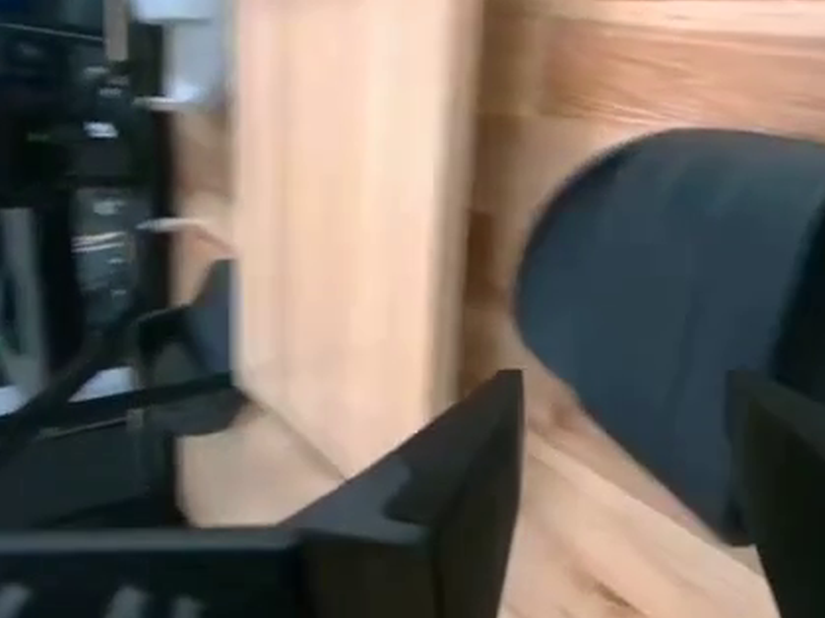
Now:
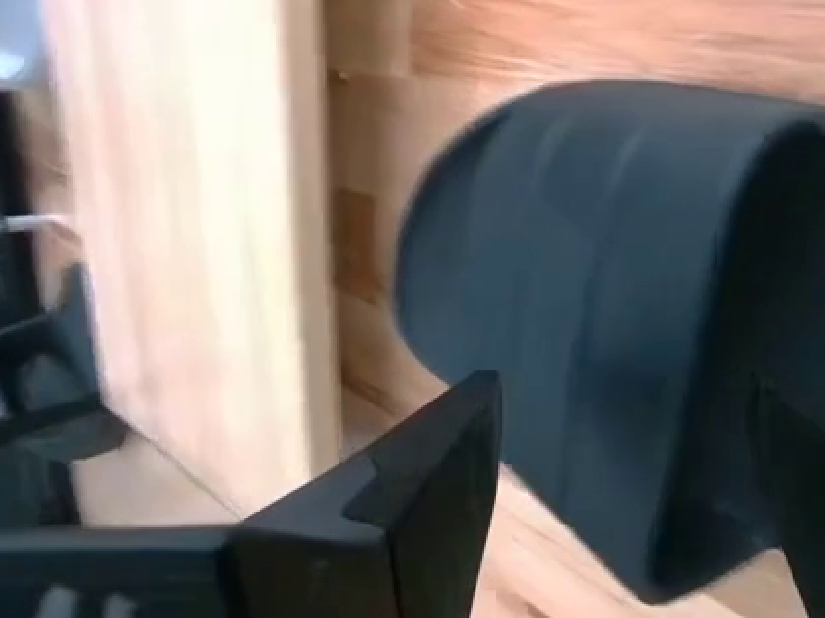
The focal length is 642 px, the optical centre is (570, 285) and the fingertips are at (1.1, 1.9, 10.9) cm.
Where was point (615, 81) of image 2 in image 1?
[719, 131]
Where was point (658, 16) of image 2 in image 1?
[759, 80]
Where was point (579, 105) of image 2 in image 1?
[692, 148]
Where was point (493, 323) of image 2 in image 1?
[603, 329]
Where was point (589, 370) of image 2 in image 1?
[687, 371]
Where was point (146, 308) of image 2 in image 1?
[290, 299]
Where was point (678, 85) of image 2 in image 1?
[772, 137]
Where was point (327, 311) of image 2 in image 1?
[454, 313]
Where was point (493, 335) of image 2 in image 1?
[602, 339]
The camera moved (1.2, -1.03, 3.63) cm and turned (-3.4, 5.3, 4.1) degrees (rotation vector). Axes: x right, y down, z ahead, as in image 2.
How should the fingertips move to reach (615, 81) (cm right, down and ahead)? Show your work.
Same point in image 1: (719, 131)
Lens distortion: small
Corrected for the turn = (719, 131) rotated by (3.4, -5.3, -4.1) degrees = (647, 85)
Parallax in x = 647 - 615 = 32 px
Pixels from centre = 647 - 570 = 77 px
Depth = (focal length · move right - pixels from centre · move ahead) / parallax = (642 · 1.2 - 77 · 3.63) / 32 = (770.4 - 279.51) / 32 = 490.89 / 32 = 15.3 cm
Right of the camera = (x - centre x) · depth / focal length = (615 - 570) · 15.3 / 642 = 1.1 cm
Down from the camera = (y - centre y) · depth / focal length = (81 - 285) · 15.3 / 642 = -4.9 cm
From the fingertips = (right, down, depth) - fingertips = (1.1, -4.9, 15.3) - (1.1, 1.9, 10.9) = (0.0, -6.8, 4.4) cm
Between the fingers? no
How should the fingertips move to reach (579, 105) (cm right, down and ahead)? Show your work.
Same point in image 1: (692, 148)
Lens distortion: small
Corrected for the turn = (692, 148) rotated by (3.4, -5.3, -4.1) degrees = (621, 103)
Parallax in x = 621 - 579 = 42 px
Pixels from centre = 621 - 570 = 51 px
Depth = (focal length · move right - pixels from centre · move ahead) / parallax = (642 · 1.2 - 51 · 3.63) / 42 = (770.4 - 185.13) / 42 = 585.27 / 42 = 13.9 cm
Right of the camera = (x - centre x) · depth / focal length = (579 - 570) · 13.9 / 642 = 0.2 cm
Down from the camera = (y - centre y) · depth / focal length = (105 - 285) · 13.9 / 642 = -3.9 cm
From the fingertips = (right, down, depth) - fingertips = (0.2, -3.9, 13.9) - (1.1, 1.9, 10.9) = (-0.9, -5.8, 3.0) cm
Between the fingers? no
